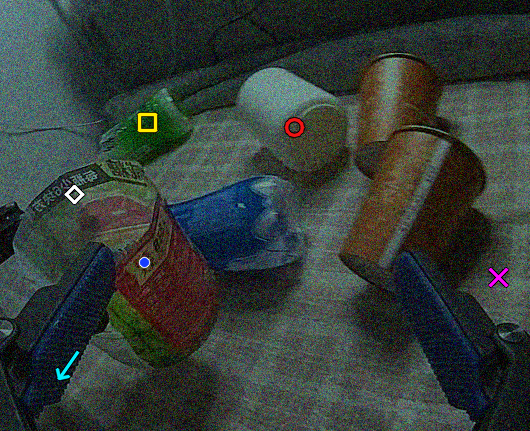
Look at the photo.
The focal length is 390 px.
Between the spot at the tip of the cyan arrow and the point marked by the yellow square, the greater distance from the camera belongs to the point marked by the yellow square.
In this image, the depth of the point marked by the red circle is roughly 29.8 centimeters.
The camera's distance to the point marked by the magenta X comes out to 20.0 centimeters.
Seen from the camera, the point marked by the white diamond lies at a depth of 17.0 centimeters.
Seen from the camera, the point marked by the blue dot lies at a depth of 17.2 centimeters.
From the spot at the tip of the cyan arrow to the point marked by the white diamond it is 11.4 centimeters.
